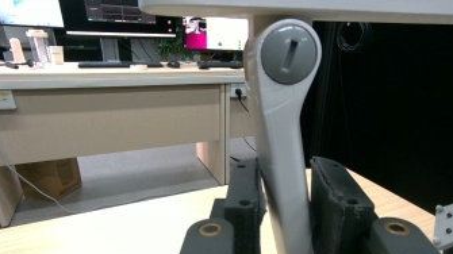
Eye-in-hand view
**Looking at the round grey hinge cap, how wide is it? Roughly is fine.**
14 mm

